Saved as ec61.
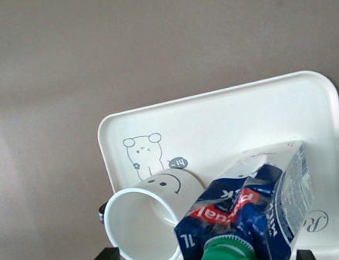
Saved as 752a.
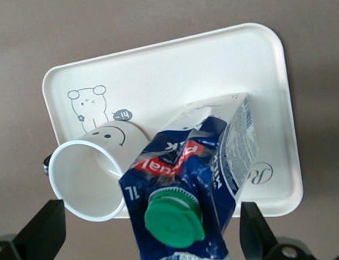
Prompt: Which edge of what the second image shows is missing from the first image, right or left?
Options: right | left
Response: right

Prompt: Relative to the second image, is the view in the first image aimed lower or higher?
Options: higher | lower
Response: higher

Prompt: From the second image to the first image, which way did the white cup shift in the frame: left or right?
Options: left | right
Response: right

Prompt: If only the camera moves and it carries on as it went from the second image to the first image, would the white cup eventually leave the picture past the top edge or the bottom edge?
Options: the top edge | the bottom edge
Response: the bottom edge

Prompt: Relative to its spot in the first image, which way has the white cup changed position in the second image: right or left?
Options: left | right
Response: left

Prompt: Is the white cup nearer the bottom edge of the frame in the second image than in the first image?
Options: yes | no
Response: no

